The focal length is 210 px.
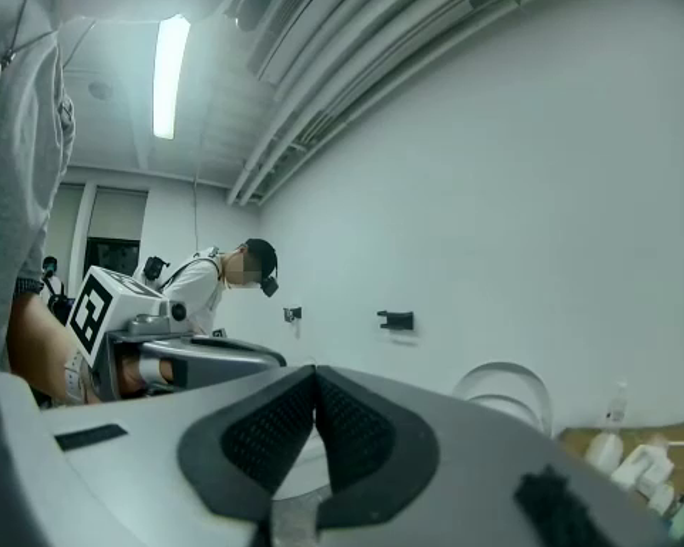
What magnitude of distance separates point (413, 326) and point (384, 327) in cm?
15.2

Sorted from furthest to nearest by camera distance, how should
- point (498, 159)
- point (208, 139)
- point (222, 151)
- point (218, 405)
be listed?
1. point (222, 151)
2. point (208, 139)
3. point (498, 159)
4. point (218, 405)

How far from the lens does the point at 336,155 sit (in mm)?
1578

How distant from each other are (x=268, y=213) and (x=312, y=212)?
3.411ft

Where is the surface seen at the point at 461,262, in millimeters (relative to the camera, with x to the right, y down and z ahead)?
(535, -45, 909)

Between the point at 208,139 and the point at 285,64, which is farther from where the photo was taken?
the point at 208,139

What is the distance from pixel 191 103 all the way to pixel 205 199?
51.17 inches

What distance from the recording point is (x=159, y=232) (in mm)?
1944

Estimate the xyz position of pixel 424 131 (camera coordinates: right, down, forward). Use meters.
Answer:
(0.474, -0.776, 1.022)

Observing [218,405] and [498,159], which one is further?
[498,159]

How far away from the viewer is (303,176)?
1942mm

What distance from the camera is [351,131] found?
1451 mm

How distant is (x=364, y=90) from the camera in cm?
122.0

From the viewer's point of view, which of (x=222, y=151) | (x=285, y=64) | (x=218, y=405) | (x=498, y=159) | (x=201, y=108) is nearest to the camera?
(x=218, y=405)

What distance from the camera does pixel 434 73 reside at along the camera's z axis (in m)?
0.93

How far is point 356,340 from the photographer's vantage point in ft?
4.47

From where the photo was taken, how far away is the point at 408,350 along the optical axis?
108.6 centimetres

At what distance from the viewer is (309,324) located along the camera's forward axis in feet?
5.78

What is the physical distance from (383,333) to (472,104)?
130.3cm

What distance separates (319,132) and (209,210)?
1708 mm

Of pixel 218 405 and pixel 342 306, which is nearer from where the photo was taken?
pixel 218 405

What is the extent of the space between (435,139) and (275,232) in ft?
6.16

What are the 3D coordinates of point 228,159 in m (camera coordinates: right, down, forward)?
(-1.292, -1.307, 2.060)
